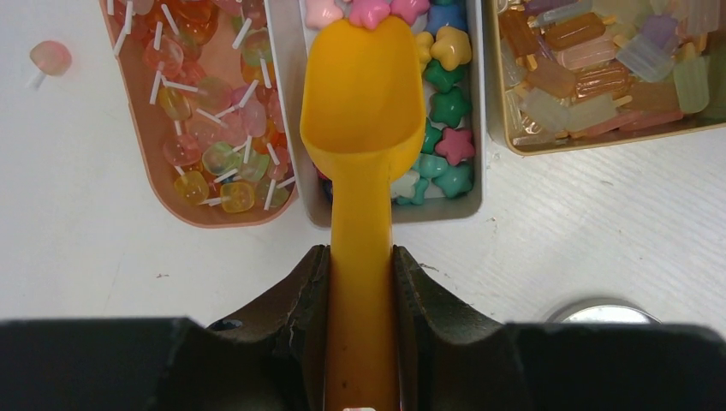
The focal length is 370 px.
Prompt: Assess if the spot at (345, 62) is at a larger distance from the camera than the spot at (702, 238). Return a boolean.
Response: false

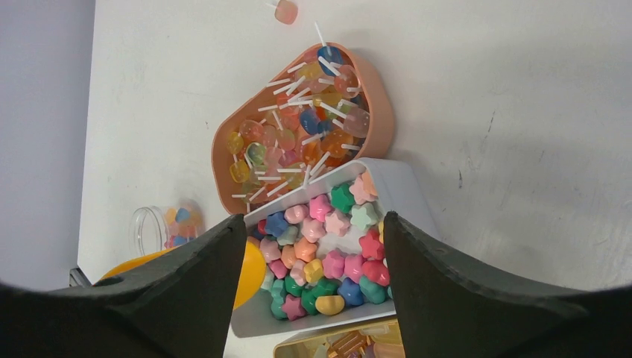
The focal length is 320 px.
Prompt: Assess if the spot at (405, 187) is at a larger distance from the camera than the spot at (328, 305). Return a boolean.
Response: false

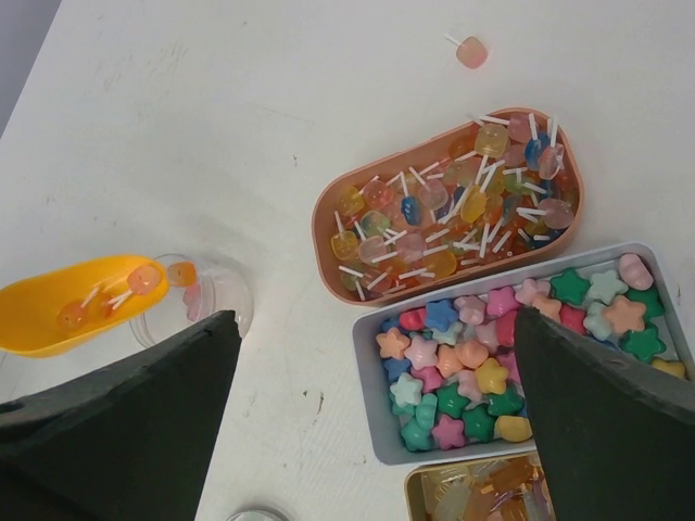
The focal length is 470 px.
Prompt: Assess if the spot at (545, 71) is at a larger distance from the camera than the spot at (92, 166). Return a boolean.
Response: false

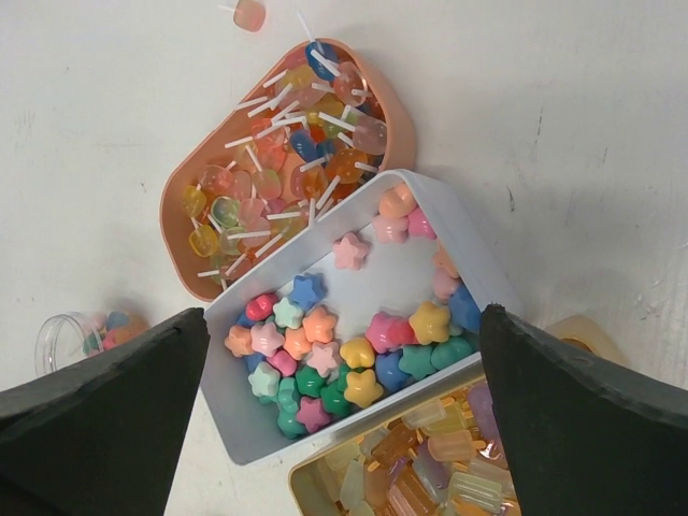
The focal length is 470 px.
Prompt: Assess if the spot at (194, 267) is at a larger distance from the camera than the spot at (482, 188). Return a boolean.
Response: true

